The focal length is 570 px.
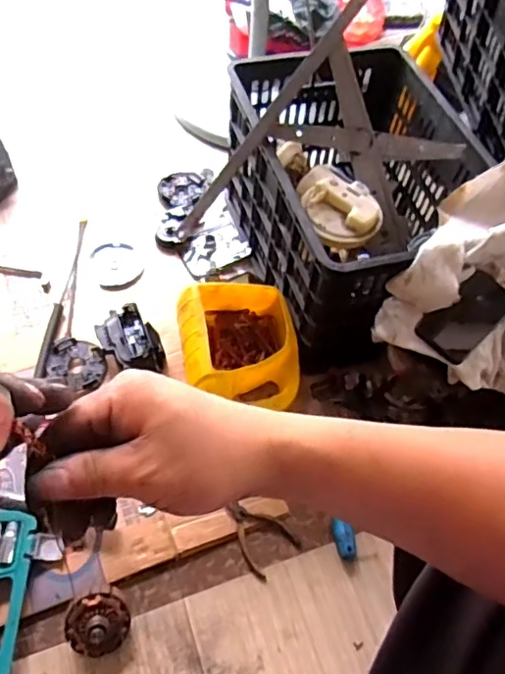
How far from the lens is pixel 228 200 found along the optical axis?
1.187 meters

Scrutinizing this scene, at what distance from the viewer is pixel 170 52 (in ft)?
5.029

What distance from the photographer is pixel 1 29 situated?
1.623 metres

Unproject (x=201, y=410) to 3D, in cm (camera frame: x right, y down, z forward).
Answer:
(-2.5, 3.7, 28.3)

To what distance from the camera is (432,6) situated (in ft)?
4.511

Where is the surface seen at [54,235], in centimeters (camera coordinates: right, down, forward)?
(-38.4, -19.6, 110.8)

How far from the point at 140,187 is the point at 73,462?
39.90 inches

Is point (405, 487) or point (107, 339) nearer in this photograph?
point (405, 487)

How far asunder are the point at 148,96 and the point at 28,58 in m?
0.378

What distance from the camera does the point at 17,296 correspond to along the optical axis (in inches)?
40.28

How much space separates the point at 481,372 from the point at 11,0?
5.418 feet

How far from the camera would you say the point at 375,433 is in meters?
0.298

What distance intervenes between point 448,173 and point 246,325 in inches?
17.16

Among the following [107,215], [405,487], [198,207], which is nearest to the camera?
[405,487]

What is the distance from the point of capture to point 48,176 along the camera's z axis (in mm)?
1224

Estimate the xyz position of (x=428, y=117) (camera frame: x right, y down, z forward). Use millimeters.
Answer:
(309, -387, 1005)

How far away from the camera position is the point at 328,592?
0.792 metres

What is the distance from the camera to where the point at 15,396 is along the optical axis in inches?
10.22

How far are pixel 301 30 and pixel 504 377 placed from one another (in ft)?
2.885

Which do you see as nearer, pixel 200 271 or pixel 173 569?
pixel 173 569

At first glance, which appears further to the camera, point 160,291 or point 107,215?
point 107,215

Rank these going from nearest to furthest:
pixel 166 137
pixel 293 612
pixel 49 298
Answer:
pixel 293 612, pixel 49 298, pixel 166 137

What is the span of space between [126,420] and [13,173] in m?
1.068
